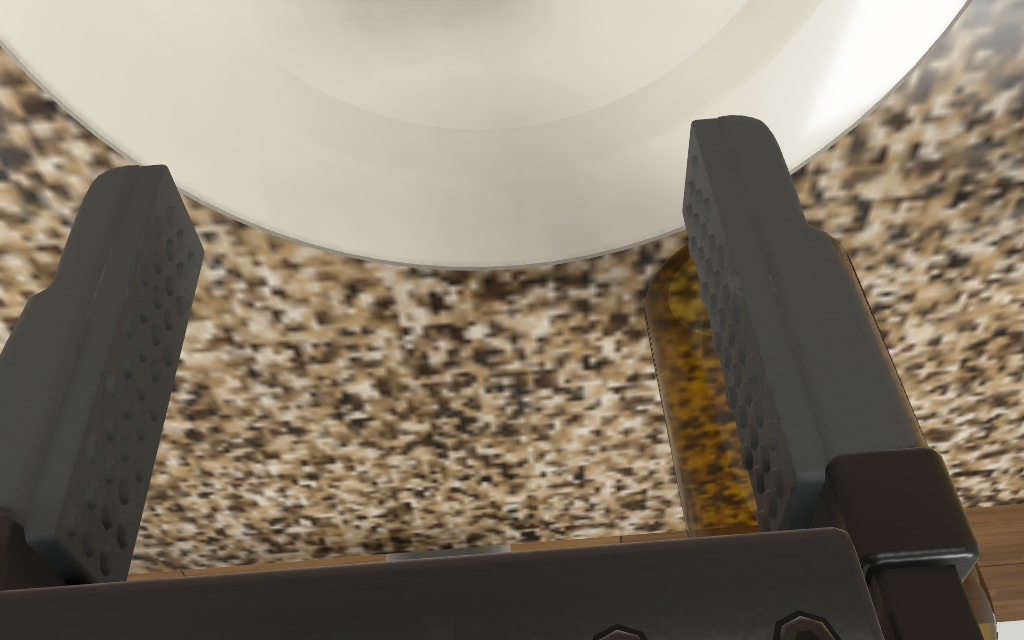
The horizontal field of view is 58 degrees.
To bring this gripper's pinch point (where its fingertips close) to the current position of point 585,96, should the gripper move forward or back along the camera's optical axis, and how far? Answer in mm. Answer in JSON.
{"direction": "forward", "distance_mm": 134}

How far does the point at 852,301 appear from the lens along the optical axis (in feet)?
0.323

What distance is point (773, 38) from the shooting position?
0.808ft

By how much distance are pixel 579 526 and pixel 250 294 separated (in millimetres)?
216

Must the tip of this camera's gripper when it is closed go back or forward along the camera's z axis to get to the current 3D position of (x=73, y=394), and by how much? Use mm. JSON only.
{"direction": "back", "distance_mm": 31}

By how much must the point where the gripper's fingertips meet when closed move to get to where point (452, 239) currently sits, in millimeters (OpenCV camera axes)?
(-8, -7, 164)

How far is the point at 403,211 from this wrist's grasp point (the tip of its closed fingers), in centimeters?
15.7

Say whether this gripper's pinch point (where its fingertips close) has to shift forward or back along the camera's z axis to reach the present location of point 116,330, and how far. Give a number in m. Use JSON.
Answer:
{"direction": "back", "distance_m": 0.025}

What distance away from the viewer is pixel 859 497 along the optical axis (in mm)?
82

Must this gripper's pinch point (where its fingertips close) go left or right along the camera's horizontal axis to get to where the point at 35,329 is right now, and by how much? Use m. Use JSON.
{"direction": "left", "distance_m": 0.042}

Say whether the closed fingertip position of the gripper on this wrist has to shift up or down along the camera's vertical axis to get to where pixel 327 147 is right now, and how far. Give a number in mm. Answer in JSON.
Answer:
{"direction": "up", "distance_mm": 31}

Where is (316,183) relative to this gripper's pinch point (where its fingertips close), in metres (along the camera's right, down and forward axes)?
(-0.047, -0.022, 0.145)

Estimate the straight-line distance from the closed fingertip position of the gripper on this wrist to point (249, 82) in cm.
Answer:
14.2

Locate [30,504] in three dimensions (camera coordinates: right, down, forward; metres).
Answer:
(-0.046, 0.018, 0.089)

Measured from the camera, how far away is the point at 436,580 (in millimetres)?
70

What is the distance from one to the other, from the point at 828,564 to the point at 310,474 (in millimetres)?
365

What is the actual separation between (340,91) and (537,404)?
169 mm

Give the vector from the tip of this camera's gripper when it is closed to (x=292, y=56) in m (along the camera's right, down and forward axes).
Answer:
(-0.048, -0.052, 0.120)

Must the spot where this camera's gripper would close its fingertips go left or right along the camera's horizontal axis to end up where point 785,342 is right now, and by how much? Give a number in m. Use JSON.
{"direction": "right", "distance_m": 0.039}

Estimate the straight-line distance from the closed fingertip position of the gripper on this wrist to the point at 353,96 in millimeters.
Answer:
141
